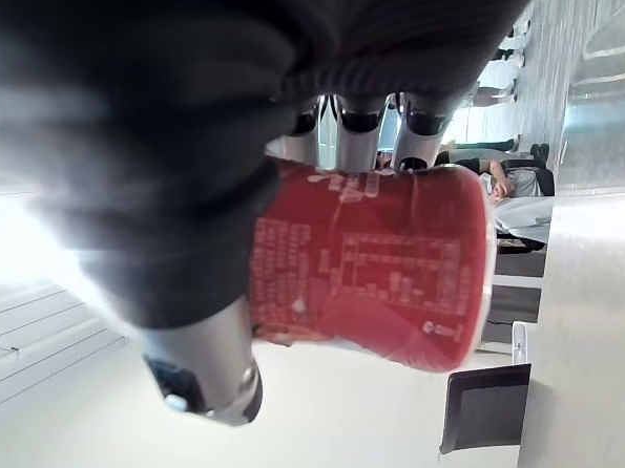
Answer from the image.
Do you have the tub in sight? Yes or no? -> Yes
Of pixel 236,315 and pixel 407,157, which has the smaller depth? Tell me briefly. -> Looks like pixel 236,315.
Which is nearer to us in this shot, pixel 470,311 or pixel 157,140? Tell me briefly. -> pixel 157,140
